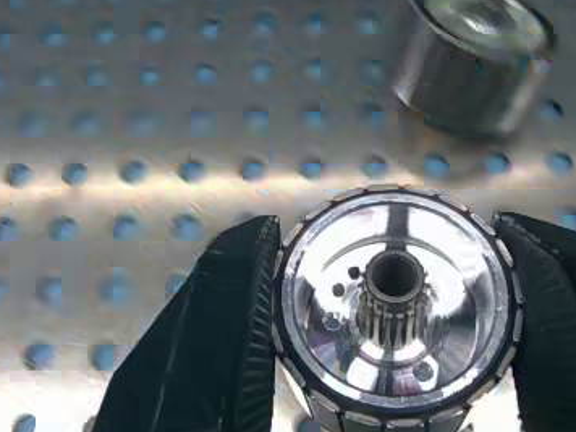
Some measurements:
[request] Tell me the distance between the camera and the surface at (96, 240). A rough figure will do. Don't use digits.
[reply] Eighteen centimetres.
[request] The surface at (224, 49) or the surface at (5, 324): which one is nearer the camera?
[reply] The surface at (5, 324).
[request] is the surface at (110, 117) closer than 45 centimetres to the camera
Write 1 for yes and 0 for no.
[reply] 1
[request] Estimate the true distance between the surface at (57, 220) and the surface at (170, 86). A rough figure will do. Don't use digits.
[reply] Five centimetres.
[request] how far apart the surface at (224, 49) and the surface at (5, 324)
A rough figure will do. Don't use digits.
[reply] Eleven centimetres.
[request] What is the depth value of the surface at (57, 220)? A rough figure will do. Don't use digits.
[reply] Nineteen centimetres.
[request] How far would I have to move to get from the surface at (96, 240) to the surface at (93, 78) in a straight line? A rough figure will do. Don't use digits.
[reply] Six centimetres.
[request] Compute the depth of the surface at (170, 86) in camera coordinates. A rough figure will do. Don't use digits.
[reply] Twenty centimetres.
